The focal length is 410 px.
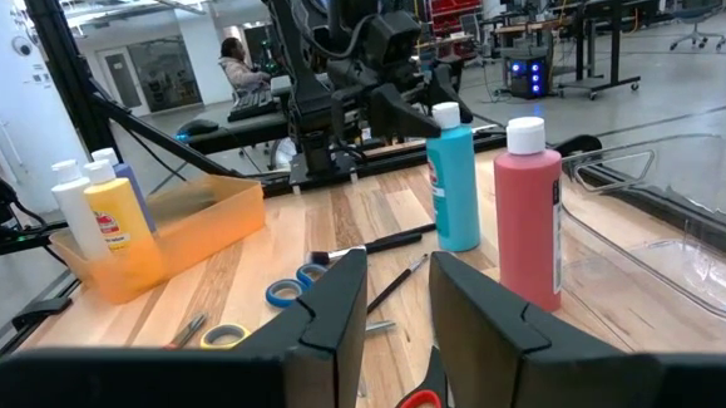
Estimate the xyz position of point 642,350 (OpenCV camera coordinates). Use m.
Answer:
(0.201, 0.105, 0.292)

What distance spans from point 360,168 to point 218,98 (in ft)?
14.296

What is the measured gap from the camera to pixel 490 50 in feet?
16.616

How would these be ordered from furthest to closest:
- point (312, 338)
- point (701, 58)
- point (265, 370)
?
point (701, 58) → point (312, 338) → point (265, 370)

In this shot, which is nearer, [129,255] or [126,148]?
[129,255]

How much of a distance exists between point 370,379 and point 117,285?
13.81 inches

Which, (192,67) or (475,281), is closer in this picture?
(475,281)

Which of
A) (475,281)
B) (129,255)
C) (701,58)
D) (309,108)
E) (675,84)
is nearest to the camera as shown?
(475,281)

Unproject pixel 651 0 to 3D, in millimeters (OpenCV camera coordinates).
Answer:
(3785, -2664, 5273)

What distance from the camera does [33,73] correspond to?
335.3 cm

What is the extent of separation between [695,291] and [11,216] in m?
1.027

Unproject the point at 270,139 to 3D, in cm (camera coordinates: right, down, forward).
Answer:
(-27.8, -19.2, 121.9)

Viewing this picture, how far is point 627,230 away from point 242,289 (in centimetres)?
43.1

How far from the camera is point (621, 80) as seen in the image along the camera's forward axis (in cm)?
438.9

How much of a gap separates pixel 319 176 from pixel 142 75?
4.577 m

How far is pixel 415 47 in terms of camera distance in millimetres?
484

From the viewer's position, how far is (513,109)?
14.765 feet

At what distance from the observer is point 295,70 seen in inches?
26.67

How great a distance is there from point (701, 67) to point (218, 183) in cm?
584.0

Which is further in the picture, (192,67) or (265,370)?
(192,67)

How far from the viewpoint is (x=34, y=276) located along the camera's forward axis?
9.320 ft

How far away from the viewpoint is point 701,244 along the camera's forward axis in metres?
0.387

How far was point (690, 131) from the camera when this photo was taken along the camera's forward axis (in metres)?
3.031
